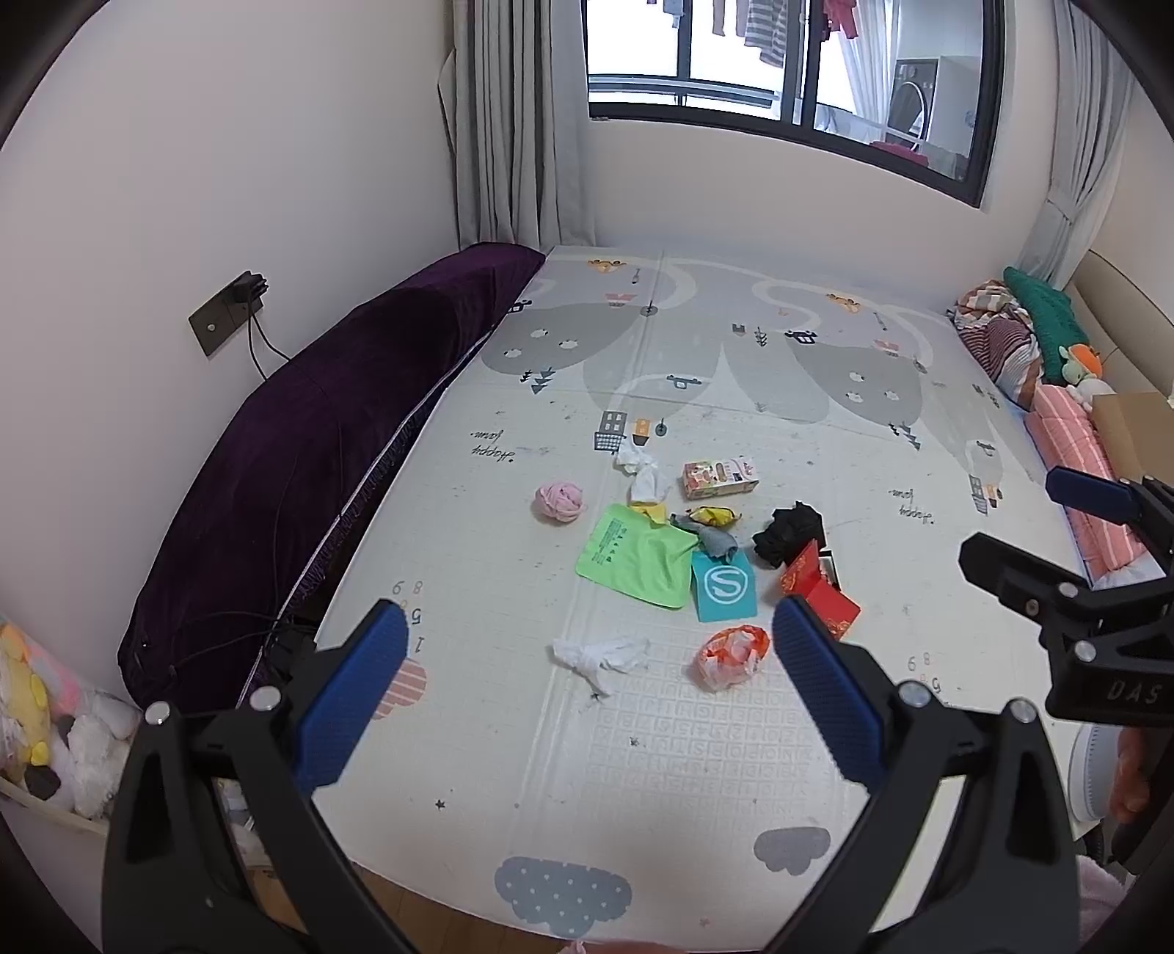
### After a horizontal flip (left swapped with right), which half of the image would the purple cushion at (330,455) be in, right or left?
Right.

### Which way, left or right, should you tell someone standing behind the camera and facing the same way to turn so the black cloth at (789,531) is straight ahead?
Right.

